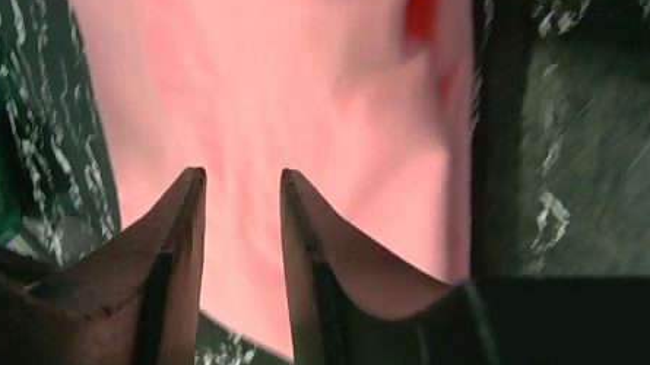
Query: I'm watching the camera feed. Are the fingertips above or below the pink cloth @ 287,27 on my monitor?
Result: In the image, the fingertips are below the pink cloth @ 287,27.
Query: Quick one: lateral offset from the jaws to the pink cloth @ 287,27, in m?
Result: Looks like 0.014 metres right.
